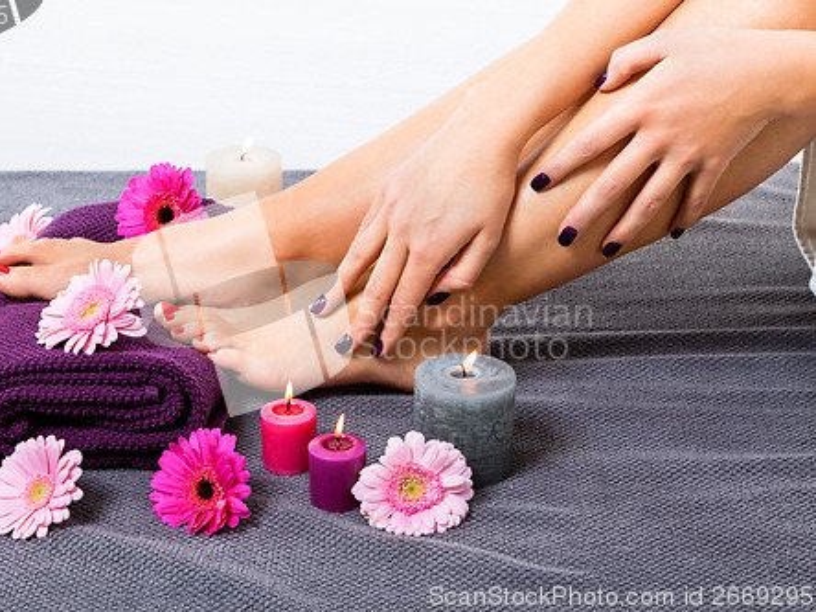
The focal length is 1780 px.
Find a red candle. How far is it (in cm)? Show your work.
Pixel: (287, 434)
Opposite edges: (283, 475), (291, 383)
Span in the image = √((291 − 283)² + (475 − 383)²) = 92 px
Real span ≈ 6.4 cm
Depth = focal length × real span ÷ span in the image = 1780 × 6.4 ÷ 92 = 123.8 cm
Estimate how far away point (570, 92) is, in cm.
128.8
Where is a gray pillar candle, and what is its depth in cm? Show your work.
Pixel: (469, 410)
Opposite edges: (438, 357), (506, 476)
Span in the image = √((506 − 438)² + (476 − 357)²) = 137 px
Real span ≈ 9.3 cm
Depth = focal length × real span ÷ span in the image = 1780 × 9.3 ÷ 137 = 120.8 cm
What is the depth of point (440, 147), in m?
1.270
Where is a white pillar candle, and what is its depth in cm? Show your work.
Pixel: (243, 173)
Opposite edges: (206, 177), (282, 170)
Span in the image = √((282 − 206)² + (177 − 170)²) = 76 px
Real span ≈ 6.6 cm
Depth = focal length × real span ÷ span in the image = 1780 × 6.6 ÷ 76 = 154.6 cm
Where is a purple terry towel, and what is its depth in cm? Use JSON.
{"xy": [78, 386], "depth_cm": 122.5}
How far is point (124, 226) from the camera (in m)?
1.452
